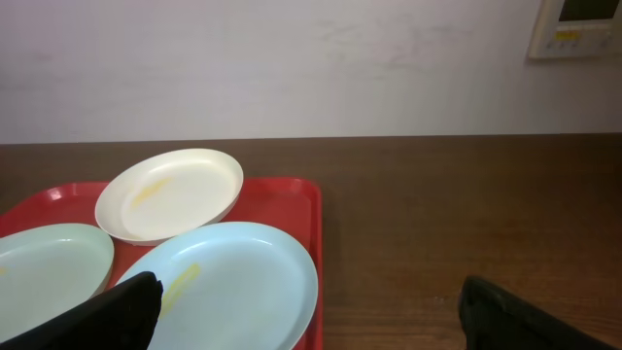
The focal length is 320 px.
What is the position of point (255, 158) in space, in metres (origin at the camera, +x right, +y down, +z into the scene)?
(-0.094, -0.026, 0.558)

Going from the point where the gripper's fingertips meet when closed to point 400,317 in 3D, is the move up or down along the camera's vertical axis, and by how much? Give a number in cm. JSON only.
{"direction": "down", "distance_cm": 9.0}

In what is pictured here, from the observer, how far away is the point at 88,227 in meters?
0.37

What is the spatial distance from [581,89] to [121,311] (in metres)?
0.74

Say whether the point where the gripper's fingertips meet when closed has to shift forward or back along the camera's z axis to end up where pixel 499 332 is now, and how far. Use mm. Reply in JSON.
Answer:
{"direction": "back", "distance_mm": 19}

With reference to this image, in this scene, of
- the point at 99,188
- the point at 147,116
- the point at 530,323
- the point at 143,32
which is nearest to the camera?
the point at 530,323

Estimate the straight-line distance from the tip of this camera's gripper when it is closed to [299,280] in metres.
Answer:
0.21

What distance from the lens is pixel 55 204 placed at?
0.45 meters

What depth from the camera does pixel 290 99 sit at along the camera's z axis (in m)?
0.60

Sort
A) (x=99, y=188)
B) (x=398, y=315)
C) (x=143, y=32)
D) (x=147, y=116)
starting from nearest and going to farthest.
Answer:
(x=398, y=315), (x=99, y=188), (x=143, y=32), (x=147, y=116)

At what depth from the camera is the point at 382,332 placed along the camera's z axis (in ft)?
0.86

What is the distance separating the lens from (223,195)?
0.43 m

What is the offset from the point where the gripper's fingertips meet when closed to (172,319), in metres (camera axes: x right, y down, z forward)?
(-0.120, 0.094, 0.182)

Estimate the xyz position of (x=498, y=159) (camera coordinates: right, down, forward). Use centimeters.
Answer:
(31.1, -2.3, 51.3)

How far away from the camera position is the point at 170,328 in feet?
0.89

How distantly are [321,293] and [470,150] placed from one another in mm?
401

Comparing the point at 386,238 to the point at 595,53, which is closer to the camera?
the point at 386,238

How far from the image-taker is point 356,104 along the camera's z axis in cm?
59.6

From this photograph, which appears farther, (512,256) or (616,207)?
(616,207)

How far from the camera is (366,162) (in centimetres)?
52.4

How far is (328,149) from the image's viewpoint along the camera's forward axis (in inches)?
22.68

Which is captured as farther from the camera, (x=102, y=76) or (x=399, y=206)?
(x=102, y=76)

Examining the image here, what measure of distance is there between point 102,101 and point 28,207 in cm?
26.4

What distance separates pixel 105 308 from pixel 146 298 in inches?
0.69

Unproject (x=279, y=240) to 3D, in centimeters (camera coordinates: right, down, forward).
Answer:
(-3.1, 7.2, 33.8)

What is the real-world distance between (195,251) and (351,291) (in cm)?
16.9

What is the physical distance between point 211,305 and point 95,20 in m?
0.55
